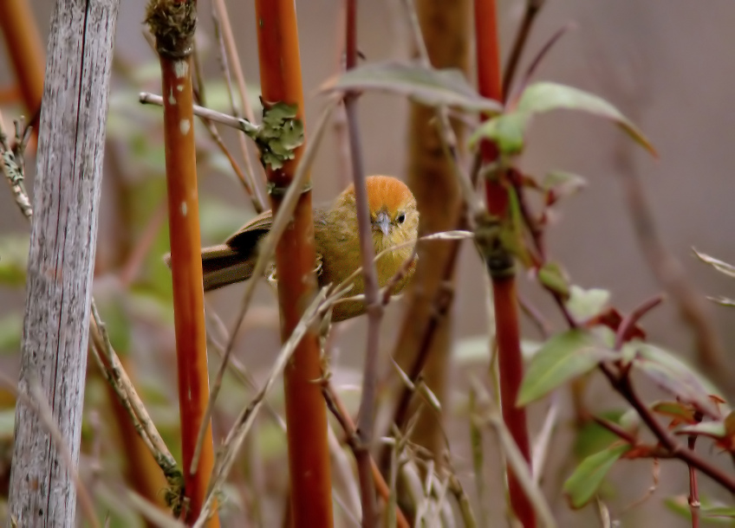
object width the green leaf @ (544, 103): 0.8 inches
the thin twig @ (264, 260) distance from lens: 14.1 inches
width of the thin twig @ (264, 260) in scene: 0.1 inches
